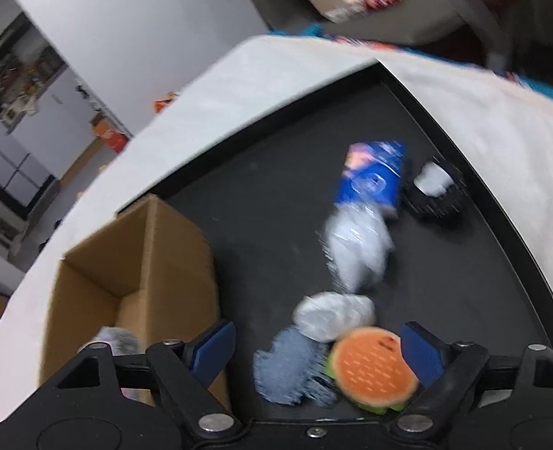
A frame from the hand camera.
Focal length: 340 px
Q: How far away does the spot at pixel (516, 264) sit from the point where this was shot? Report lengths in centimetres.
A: 19.2cm.
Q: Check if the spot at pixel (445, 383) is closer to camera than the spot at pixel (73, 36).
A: Yes.
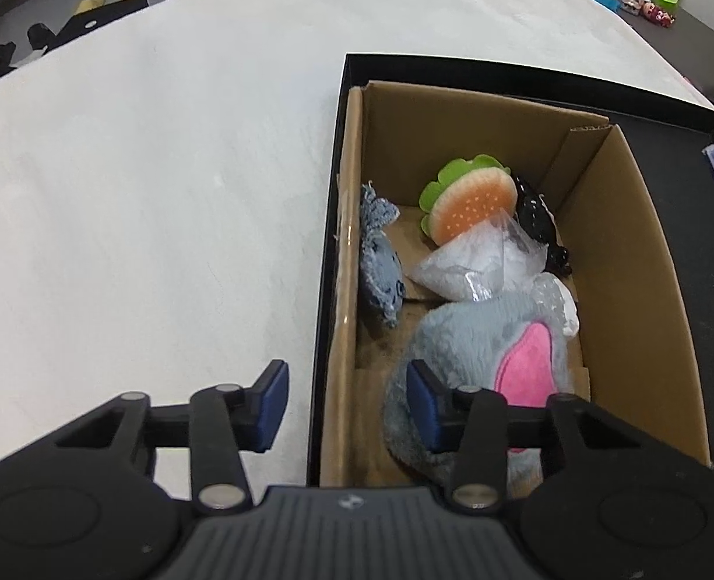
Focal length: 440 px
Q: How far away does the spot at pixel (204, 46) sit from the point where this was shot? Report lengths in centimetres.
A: 40.5cm.
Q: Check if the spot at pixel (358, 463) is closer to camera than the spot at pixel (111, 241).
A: Yes.
